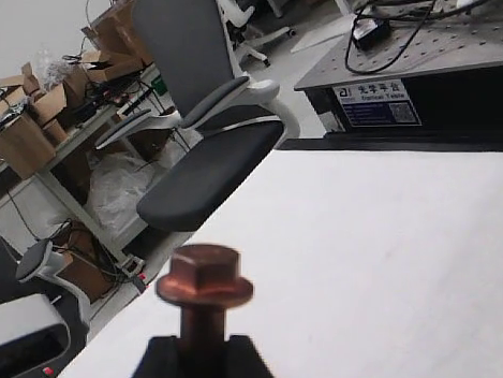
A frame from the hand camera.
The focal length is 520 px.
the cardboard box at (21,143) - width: 18 centimetres
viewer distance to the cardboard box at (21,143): 200 centimetres
